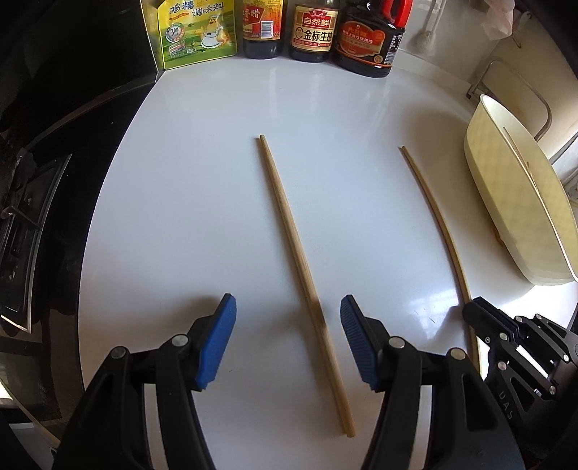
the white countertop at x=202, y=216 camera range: 0.149 meters
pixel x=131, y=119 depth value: 0.192 meters
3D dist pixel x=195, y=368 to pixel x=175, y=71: 0.395 meters
